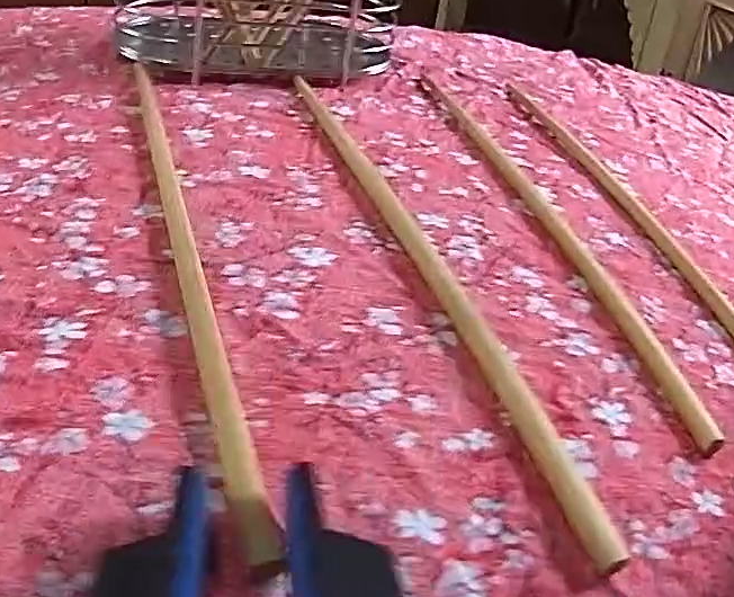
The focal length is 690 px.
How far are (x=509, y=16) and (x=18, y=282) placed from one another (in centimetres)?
154.5

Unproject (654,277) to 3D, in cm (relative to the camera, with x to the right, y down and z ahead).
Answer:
(10.7, -0.8, 24.2)

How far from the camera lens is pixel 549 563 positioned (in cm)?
13.3

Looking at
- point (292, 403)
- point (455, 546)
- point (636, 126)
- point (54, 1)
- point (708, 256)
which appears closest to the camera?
point (455, 546)

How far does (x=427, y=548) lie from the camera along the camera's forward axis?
0.428ft

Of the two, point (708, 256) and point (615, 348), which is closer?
point (615, 348)

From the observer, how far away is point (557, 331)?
20.0 cm

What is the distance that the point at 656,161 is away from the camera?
35.7 cm

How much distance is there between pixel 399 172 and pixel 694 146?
0.827 ft

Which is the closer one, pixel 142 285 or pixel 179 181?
pixel 142 285

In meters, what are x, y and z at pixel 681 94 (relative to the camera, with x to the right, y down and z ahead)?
(0.276, -0.172, 0.537)

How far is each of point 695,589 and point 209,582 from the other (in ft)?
0.346

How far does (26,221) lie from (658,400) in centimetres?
19.2

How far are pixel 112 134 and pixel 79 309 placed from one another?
10.8 centimetres

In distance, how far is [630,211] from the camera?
28.1 cm

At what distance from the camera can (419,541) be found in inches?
5.17

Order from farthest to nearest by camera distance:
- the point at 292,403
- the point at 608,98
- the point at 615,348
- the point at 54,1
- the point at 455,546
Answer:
1. the point at 54,1
2. the point at 608,98
3. the point at 615,348
4. the point at 292,403
5. the point at 455,546

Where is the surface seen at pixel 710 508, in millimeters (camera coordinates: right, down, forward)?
(89, 51, 155)

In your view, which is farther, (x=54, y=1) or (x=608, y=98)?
(x=54, y=1)

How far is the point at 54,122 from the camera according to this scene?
249mm

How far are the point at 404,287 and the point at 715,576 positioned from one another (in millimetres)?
116

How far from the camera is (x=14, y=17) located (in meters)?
0.359

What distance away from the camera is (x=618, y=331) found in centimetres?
20.8
